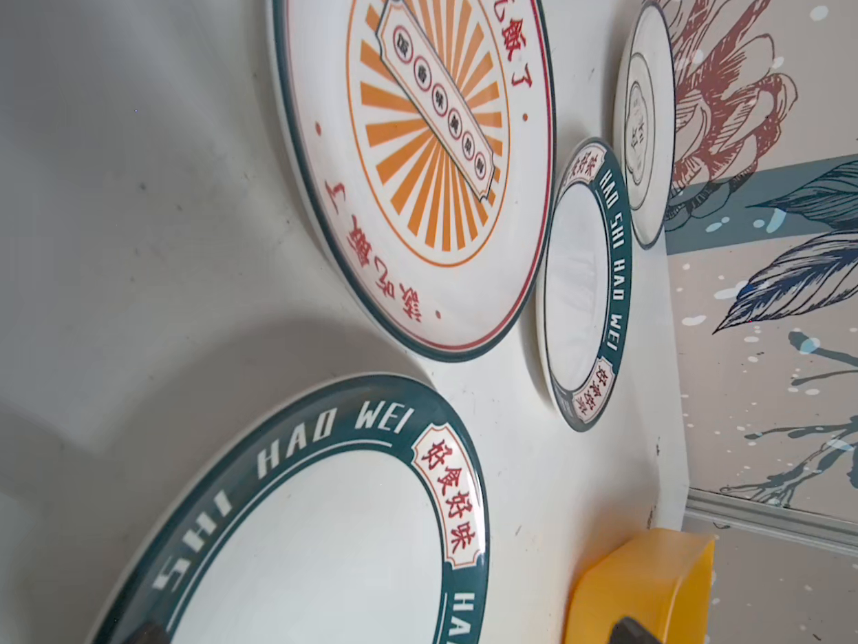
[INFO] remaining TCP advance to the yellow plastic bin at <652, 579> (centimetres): 19.4
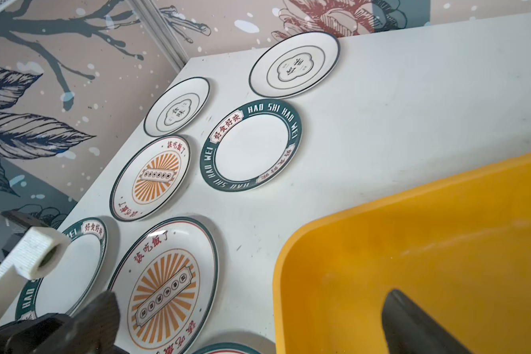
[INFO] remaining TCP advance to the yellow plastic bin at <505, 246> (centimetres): 11.0
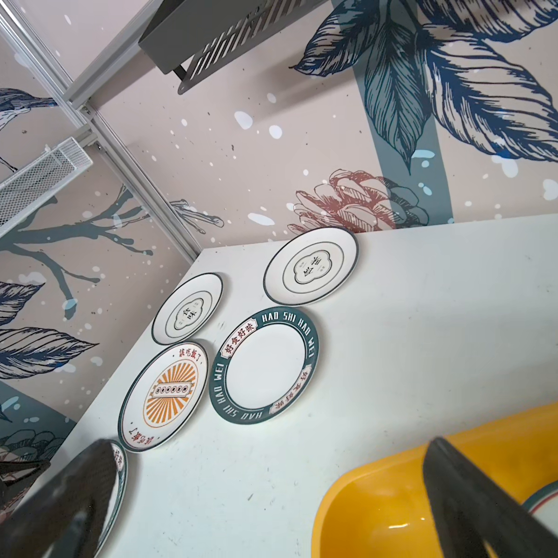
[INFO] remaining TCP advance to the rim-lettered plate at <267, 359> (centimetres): 30.6
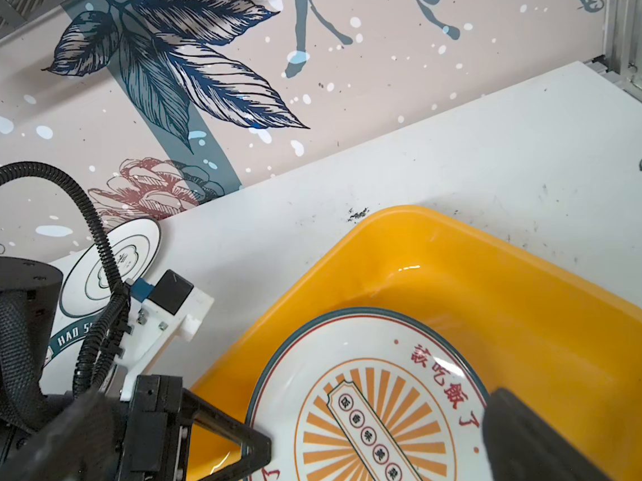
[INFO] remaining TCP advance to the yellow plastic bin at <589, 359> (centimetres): 12.9
